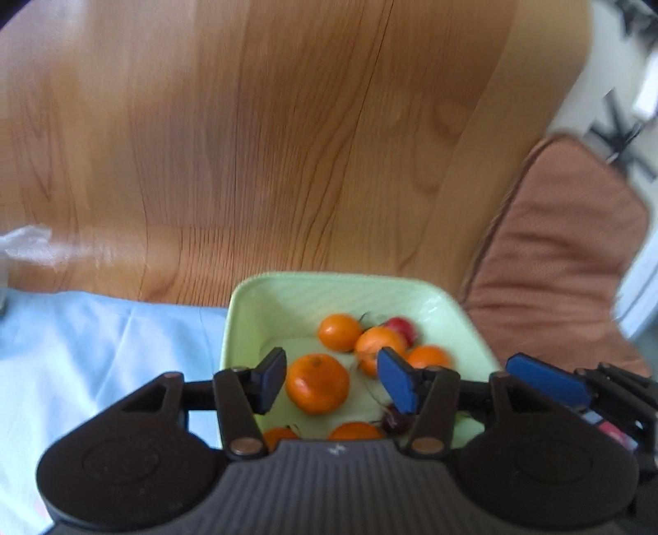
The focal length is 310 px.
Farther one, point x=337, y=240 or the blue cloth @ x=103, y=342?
Point x=337, y=240
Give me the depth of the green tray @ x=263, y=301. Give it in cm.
22.4 cm
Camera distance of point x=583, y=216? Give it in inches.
10.5 in
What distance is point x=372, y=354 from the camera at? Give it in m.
0.212 m
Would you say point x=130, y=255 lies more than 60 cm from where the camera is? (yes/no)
No
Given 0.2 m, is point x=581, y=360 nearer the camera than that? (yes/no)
No
